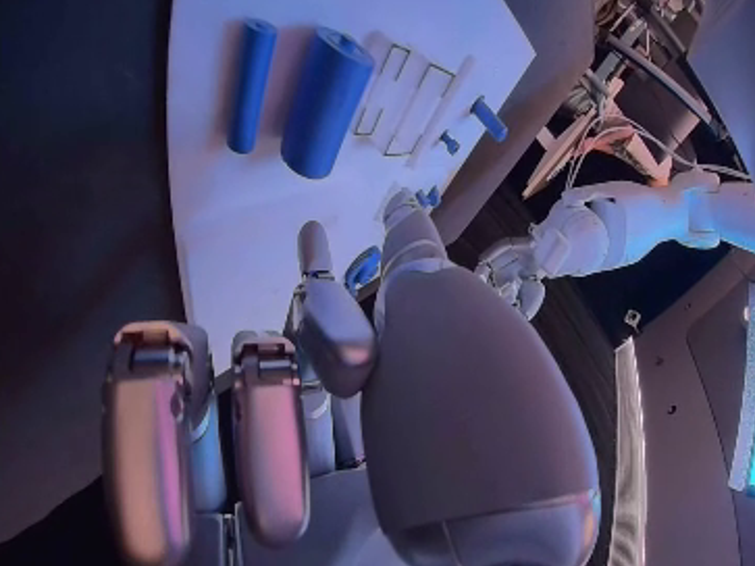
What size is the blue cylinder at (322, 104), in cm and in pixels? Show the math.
Real size ≈ 6.3 cm
Endpoints: (296, 171), (349, 37)
Size in the image = √((349 - 296)² + (171 - 37)²) = 144 px
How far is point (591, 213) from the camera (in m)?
0.358
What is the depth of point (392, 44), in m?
0.136
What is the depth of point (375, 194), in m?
0.284
